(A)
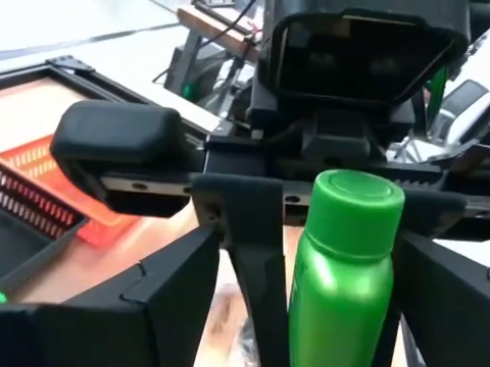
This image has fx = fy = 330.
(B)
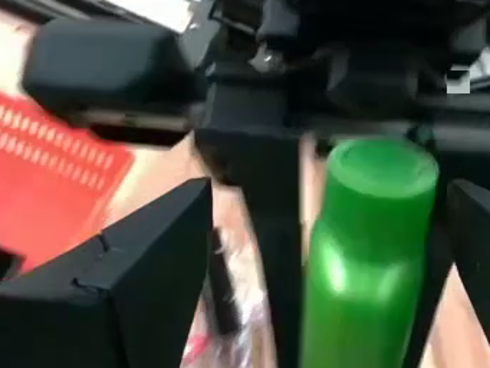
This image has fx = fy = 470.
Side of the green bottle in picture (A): right.
